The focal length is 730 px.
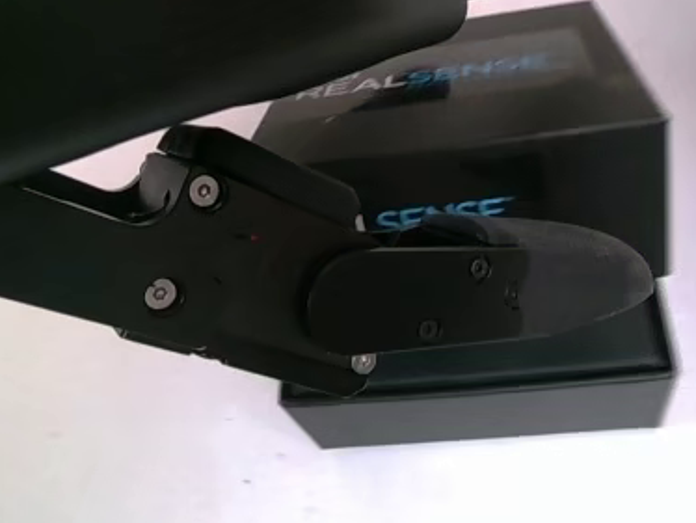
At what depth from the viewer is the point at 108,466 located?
0.219m

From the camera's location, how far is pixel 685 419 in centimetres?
18.5

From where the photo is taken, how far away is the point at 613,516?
18.1 centimetres

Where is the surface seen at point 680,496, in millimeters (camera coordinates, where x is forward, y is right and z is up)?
(179, 81, -57)

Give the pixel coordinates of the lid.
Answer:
(447, 97)

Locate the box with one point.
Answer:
(492,179)

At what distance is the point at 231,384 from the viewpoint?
8.59 inches

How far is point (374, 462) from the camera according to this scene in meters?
0.200

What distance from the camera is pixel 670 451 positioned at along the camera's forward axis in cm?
18.3

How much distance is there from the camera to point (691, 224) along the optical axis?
0.204 meters

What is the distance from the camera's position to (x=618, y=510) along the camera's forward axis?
0.594 ft
